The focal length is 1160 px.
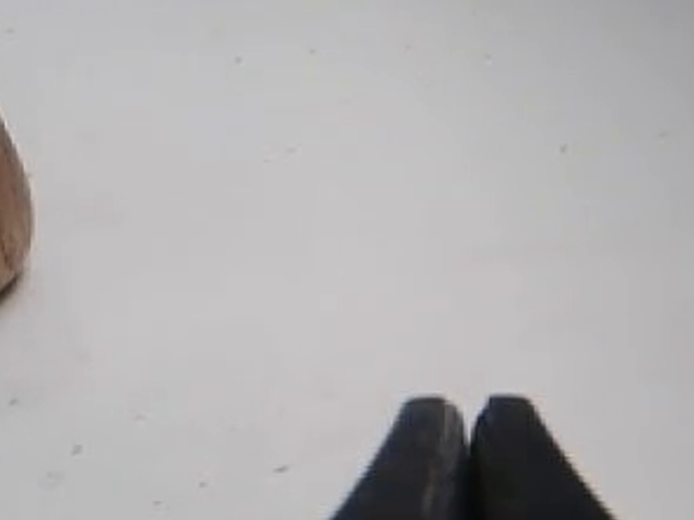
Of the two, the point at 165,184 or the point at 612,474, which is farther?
the point at 165,184

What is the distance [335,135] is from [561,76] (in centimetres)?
12.0

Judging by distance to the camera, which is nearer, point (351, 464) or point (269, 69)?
point (351, 464)

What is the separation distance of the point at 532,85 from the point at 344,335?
202 millimetres

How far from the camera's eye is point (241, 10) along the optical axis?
0.641m

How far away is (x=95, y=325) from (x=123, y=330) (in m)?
0.011

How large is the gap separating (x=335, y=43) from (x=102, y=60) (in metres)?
0.117

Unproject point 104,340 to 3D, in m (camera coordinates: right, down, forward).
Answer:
(-0.085, 0.028, 0.420)

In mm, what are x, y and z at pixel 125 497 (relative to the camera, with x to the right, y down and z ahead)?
(-66, 71, 360)

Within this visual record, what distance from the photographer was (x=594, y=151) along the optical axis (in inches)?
19.82

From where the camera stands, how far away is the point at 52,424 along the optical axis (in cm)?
38.7

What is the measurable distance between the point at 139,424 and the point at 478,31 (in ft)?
1.026

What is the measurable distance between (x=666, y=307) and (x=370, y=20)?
0.277 meters

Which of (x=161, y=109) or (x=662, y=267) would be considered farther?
(x=161, y=109)

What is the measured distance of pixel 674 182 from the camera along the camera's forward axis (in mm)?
481

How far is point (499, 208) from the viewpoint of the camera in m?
0.472

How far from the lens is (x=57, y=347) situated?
418 millimetres

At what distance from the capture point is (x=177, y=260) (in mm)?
455

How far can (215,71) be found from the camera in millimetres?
581

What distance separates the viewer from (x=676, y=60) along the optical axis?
1.873 feet

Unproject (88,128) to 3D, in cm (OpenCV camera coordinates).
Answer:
(-11.7, -6.0, 54.0)
